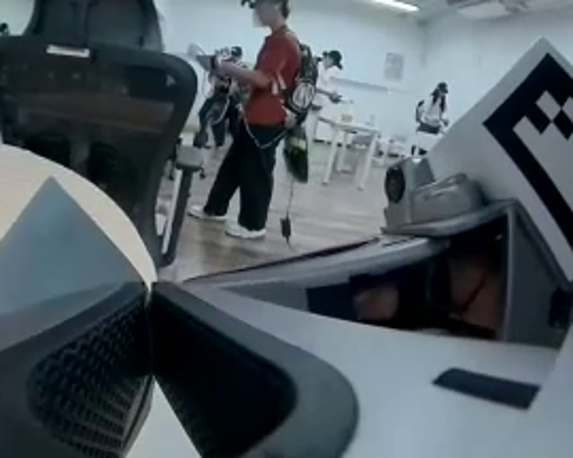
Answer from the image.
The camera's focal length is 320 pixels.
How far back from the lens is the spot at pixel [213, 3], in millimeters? 4148 mm
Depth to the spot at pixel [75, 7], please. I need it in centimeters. 38.7 cm
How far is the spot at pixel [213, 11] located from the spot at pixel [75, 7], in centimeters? 486.0 cm
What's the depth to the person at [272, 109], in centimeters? 184.5 cm
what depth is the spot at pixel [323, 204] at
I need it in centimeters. 325.4 cm
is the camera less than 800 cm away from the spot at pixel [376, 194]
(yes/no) yes
